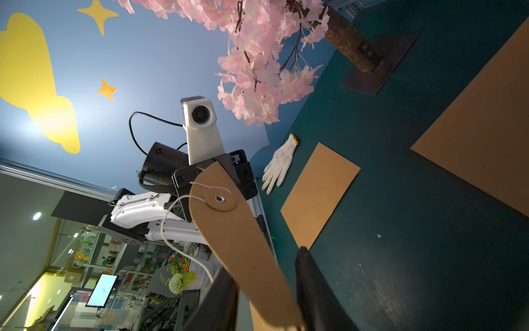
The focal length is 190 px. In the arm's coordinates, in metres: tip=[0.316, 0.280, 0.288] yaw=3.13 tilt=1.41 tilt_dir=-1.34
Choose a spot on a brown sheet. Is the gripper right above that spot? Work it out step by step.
Brown sheet: pixel (329, 171)
Where the gripper would land: (478, 319)
Gap right in the picture ≈ -0.118 m
Gap up in the picture ≈ 0.286 m
Picture right, in the arm's axes = (cos(yaw), sin(yaw)) = (cos(3.13), sin(3.13)) = (-1.000, 0.012)
Picture up, in the arm's axes = (-sin(yaw), cos(yaw)) = (-0.012, -1.000)
Move = gap right · picture right + gap up · picture up = -0.118 · (-1.000, 0.012) + 0.286 · (-0.012, -1.000) = (0.115, -0.287) m
New position = tip + move = (0.316, 0.280) + (0.115, -0.287) = (0.431, -0.007) m
Distance to move = √(0.115² + (-0.287)²) = 0.309 m
Lined up (within 0.02 m)? 0.309 ≥ 0.02, so no
